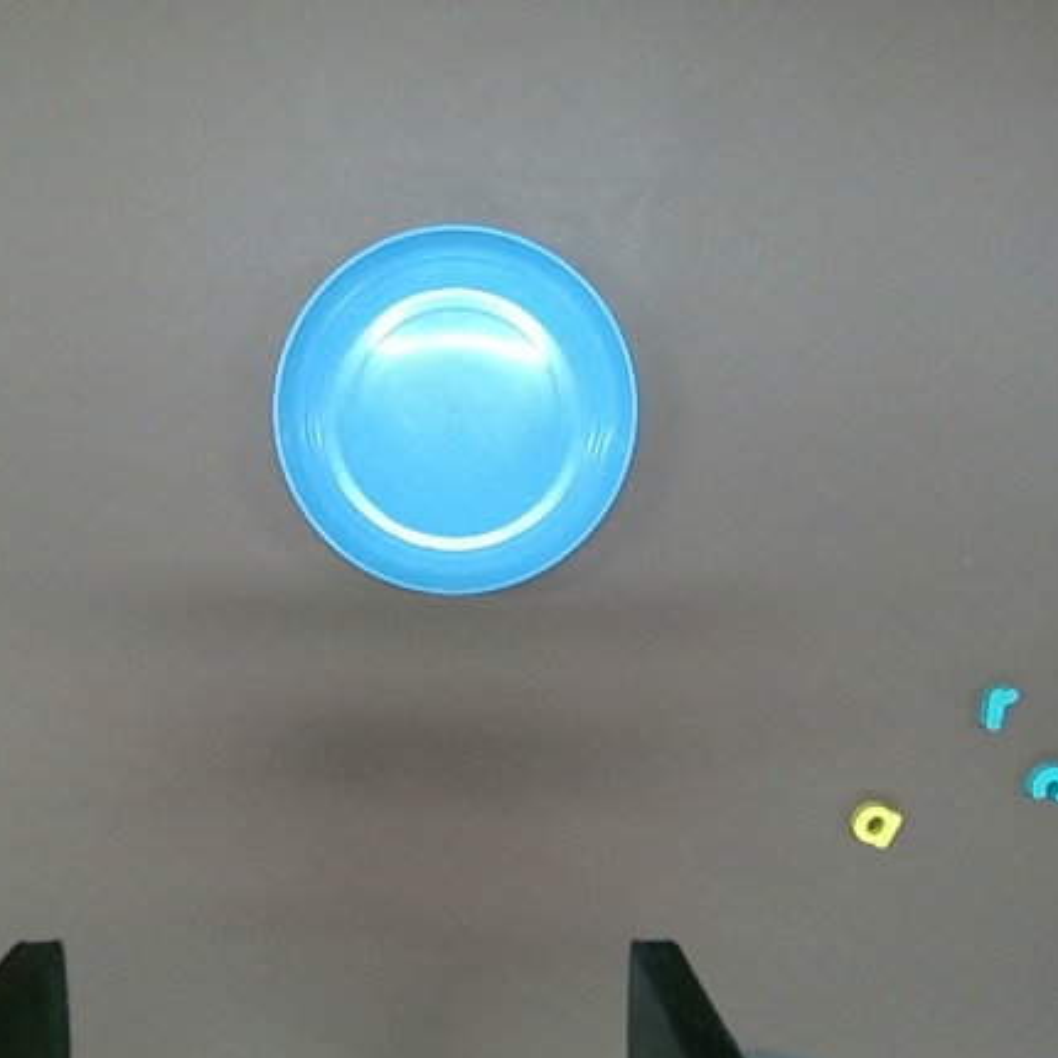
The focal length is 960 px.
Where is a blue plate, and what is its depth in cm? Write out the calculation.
Position in the image: (456, 404)
Opposite edges: (455, 227), (455, 594)
Size in the image = 594 − 227 = 367 px
Actual size ≈ 19.8 cm
Depth = focal length × actual size / size in the image = 960 × 19.8 / 367 = 51.8 cm
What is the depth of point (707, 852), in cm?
58.7
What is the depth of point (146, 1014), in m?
0.63
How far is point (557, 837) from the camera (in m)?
0.59
